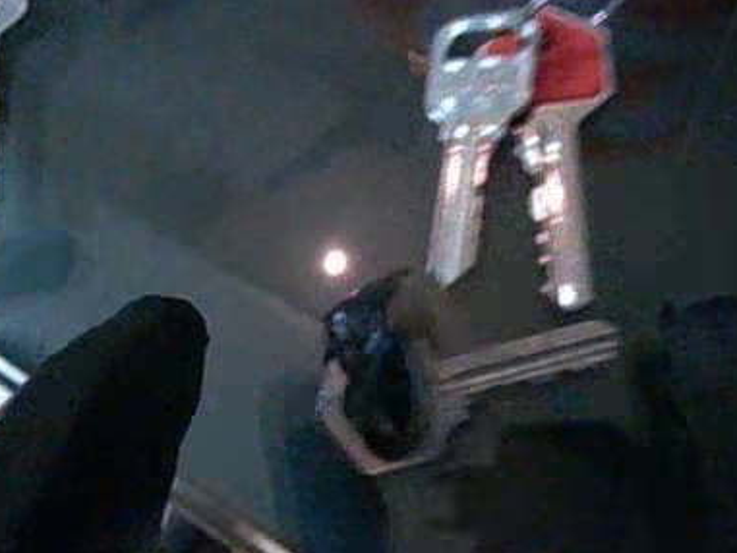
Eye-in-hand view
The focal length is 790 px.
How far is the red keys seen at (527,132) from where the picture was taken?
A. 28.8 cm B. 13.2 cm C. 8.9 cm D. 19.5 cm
B
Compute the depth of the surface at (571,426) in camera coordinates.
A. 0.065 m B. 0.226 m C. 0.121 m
C
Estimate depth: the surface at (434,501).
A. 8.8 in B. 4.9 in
B
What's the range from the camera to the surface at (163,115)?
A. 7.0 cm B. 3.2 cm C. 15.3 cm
C
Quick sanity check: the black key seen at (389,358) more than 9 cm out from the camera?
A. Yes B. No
A
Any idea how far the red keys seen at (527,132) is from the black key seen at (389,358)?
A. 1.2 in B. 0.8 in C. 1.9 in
C
